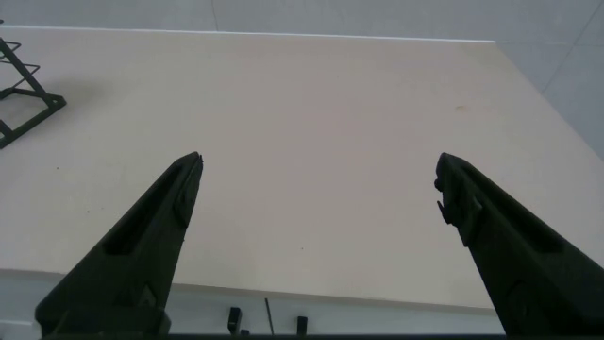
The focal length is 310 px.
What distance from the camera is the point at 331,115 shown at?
0.479 m

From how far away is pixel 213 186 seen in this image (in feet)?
1.250

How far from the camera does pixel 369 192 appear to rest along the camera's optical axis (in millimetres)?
377

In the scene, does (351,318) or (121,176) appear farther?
(121,176)

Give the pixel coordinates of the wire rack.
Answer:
(36,117)

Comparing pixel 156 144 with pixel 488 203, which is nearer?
pixel 488 203

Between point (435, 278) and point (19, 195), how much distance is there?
1.599 ft

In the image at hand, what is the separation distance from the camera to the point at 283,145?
0.431 m

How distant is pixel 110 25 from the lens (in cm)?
72.1

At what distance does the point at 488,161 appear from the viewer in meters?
0.414

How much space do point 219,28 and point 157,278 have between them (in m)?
0.739

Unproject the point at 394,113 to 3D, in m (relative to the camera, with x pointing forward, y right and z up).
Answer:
(0.485, 0.149, 0.088)

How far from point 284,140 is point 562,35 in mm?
687

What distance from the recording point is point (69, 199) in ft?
1.212

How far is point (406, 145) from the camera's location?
434 mm

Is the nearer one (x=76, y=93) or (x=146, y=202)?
(x=146, y=202)

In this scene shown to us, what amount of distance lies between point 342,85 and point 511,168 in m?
0.286

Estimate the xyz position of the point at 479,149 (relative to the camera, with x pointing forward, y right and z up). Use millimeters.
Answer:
(430, 253, 28)
